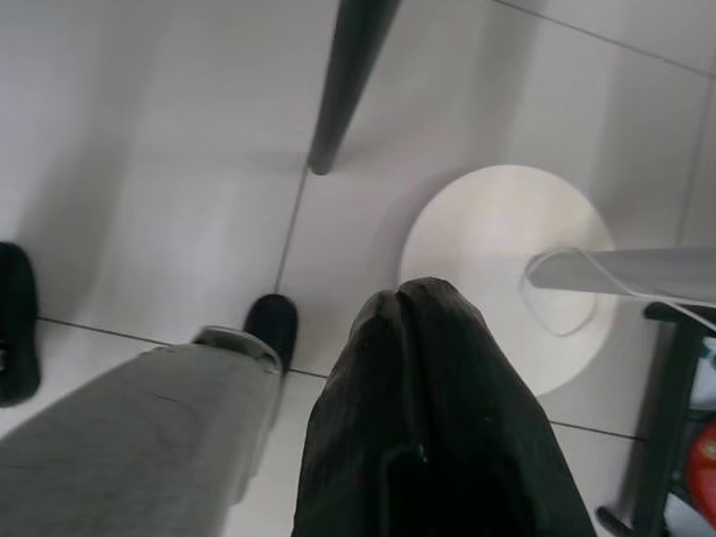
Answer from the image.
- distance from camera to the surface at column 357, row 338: 8 cm
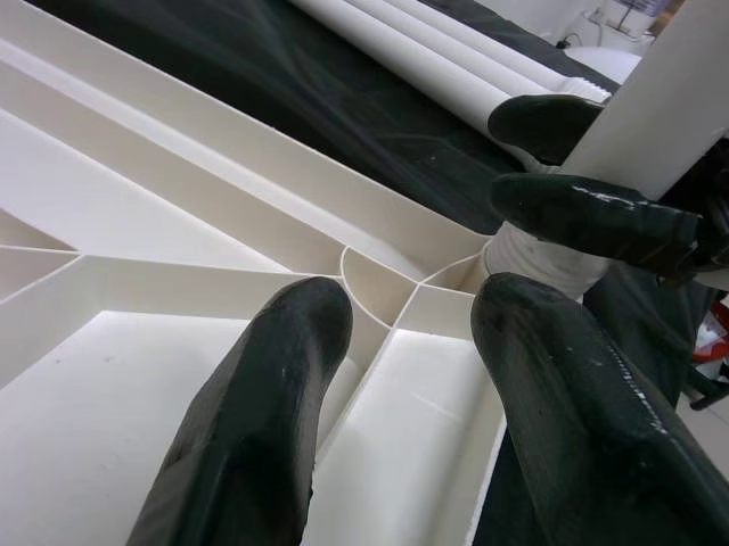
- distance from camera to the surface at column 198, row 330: 19 cm
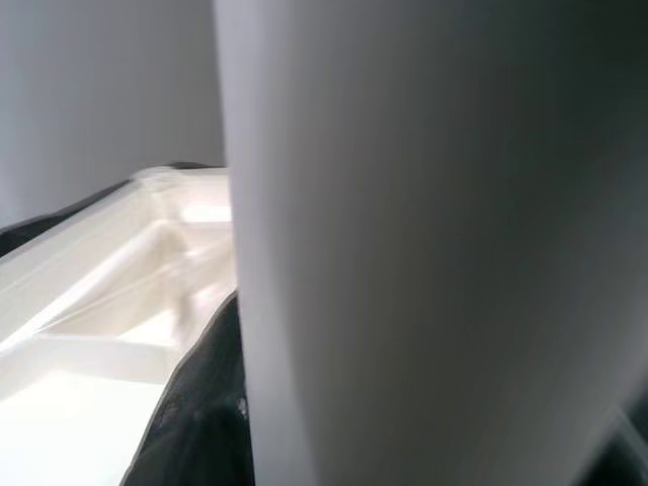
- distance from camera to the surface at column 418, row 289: 9 cm
